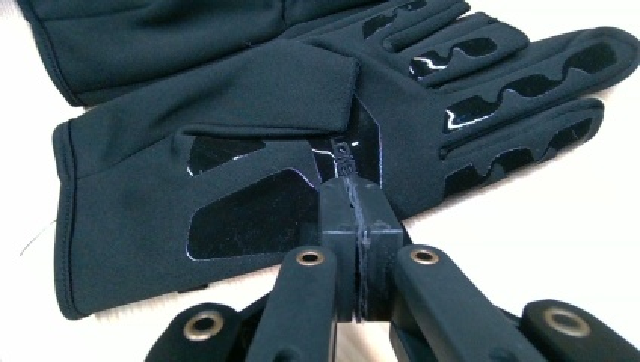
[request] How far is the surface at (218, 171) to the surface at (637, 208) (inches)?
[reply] 6.9 in.
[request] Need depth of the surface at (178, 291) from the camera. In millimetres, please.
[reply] 117 mm.
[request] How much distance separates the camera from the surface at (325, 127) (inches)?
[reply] 6.1 in.
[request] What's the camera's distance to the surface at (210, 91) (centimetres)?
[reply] 17.0 cm.
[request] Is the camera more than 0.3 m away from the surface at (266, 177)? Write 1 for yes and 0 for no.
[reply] 0
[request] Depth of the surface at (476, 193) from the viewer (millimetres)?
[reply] 137 mm.
